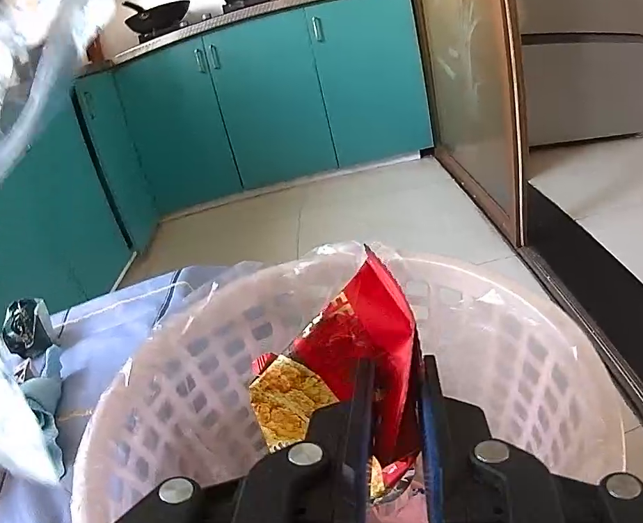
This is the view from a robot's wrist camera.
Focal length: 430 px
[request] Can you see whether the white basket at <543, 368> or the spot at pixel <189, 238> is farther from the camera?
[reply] spot at pixel <189, 238>
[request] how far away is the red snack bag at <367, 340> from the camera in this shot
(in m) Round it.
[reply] 0.1
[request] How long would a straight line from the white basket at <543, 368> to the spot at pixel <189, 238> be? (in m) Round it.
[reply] 1.6
